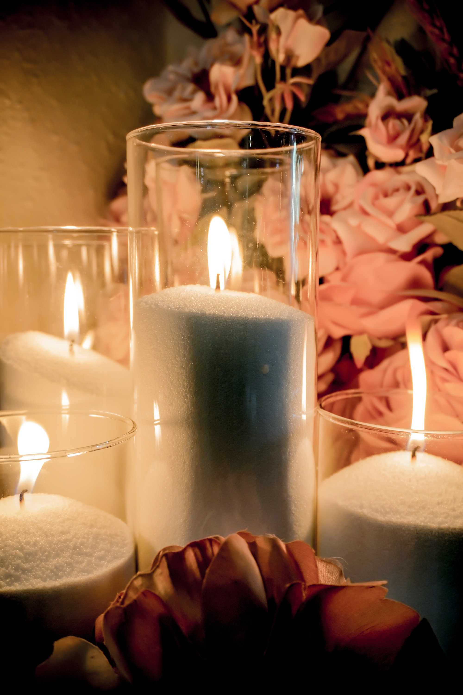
From the camera, how far is the tall glass cylinder vase seen at (x=224, y=329) in millimeters?
Answer:
The z-distance from the camera to the tall glass cylinder vase seen at (x=224, y=329) is 354mm.
Which is the closer of the two, the spot at (x=219, y=340) or the spot at (x=96, y=365)?
Answer:
Looking at the spot at (x=219, y=340) and the spot at (x=96, y=365), what sits nearer the lens is the spot at (x=219, y=340).
Distance of the candle in glass holder seen at (x=222, y=413) from the lens in millimeters?
Answer:
Along the camera's viewing axis, the candle in glass holder seen at (x=222, y=413) is 358mm out.
